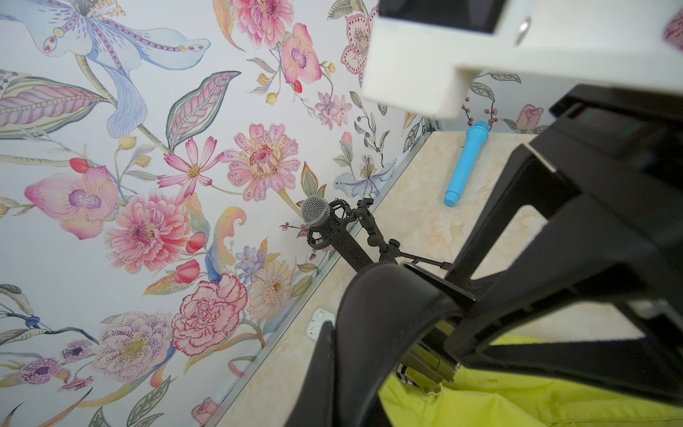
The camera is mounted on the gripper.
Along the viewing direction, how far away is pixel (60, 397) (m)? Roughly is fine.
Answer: Approximately 0.36 m.
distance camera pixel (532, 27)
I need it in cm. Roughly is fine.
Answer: Depth: 5 cm.
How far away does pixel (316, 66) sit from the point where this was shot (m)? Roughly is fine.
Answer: 0.49 m.
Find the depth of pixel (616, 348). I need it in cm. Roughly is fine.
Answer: Approximately 8 cm.
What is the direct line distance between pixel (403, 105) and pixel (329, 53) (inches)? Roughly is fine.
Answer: ~21 in
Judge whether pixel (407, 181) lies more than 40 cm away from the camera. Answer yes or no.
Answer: yes
